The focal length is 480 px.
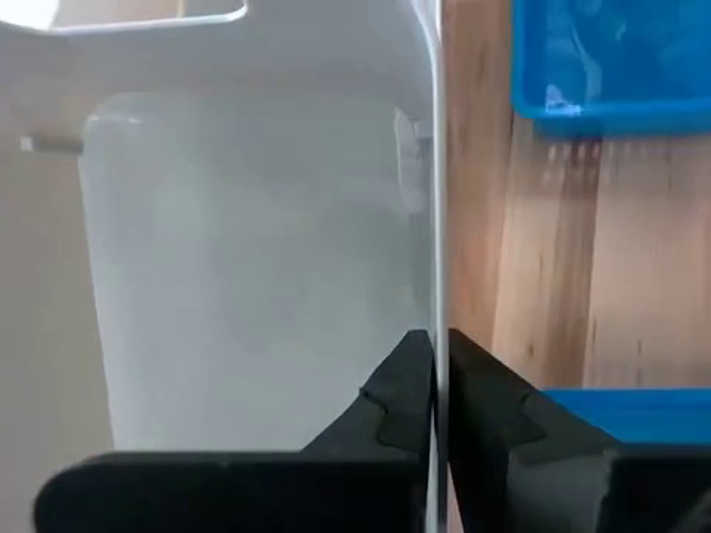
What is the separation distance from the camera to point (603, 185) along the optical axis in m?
0.23

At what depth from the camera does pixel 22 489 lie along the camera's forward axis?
0.13 meters

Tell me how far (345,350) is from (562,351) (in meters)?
0.13

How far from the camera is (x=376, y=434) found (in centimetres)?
6.1

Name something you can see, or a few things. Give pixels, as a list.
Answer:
- clear-grey basket [243,267]

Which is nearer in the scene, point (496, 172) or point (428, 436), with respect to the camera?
point (428, 436)

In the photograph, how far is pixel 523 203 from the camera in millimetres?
239

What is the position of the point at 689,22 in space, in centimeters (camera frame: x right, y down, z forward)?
(16.4, -12.0, 22.2)

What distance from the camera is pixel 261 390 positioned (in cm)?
15.1

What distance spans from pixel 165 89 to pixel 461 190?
151 millimetres

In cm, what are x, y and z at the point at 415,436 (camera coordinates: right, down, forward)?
(0.8, 2.2, 6.0)

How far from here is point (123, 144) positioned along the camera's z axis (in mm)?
157

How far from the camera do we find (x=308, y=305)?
147 millimetres

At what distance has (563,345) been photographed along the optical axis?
0.734 ft

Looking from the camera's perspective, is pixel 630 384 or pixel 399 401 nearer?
pixel 399 401

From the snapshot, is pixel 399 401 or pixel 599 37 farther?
pixel 599 37

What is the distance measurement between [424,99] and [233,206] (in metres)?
0.07

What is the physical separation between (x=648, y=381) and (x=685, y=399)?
5.6cm
